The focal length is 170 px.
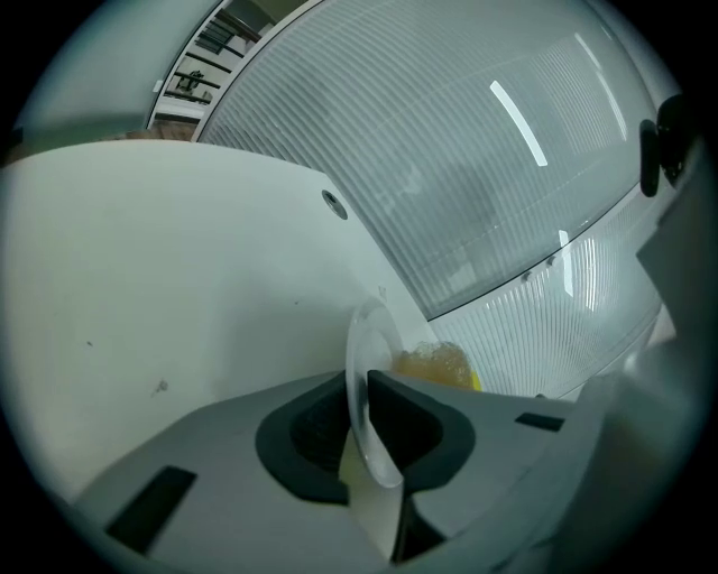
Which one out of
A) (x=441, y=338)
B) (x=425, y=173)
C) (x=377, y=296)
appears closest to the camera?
(x=377, y=296)

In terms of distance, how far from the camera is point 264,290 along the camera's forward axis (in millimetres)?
101

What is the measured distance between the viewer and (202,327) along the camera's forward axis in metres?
0.061

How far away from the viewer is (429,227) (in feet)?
1.325

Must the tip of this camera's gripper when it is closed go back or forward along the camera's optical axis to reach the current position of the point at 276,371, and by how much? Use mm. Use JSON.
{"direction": "back", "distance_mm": 28}

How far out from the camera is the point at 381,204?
1.331 feet

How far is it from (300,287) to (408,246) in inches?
14.73

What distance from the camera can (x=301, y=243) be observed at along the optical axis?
6.15 inches

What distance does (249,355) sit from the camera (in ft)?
0.245

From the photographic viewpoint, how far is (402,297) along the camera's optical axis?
1.143ft

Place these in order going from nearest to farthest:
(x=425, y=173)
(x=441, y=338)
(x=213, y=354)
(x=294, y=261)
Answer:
(x=213, y=354) < (x=294, y=261) < (x=425, y=173) < (x=441, y=338)

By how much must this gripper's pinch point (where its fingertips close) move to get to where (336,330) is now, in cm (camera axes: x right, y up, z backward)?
(-2.7, 1.6, -3.0)

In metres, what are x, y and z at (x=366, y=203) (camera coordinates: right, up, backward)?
(0.021, 0.214, -0.413)

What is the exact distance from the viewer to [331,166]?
1.270 feet

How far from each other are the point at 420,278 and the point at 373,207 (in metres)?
0.235

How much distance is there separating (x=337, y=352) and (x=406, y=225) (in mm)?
382

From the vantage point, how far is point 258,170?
0.146 meters

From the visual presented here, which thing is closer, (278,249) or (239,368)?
(239,368)

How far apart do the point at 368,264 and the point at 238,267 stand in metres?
0.210

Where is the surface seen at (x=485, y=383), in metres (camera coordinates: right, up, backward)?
(0.593, -0.460, -0.616)

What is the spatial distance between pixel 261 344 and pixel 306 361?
3.2 centimetres

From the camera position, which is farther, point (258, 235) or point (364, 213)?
point (364, 213)

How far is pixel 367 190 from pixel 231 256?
0.395m

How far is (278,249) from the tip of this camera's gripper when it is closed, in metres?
0.111

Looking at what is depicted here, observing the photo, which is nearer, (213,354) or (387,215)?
(213,354)

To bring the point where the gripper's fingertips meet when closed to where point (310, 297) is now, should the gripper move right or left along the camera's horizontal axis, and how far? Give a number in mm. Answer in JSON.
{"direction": "left", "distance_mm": 47}

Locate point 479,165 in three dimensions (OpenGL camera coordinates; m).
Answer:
(0.295, 0.294, -0.307)
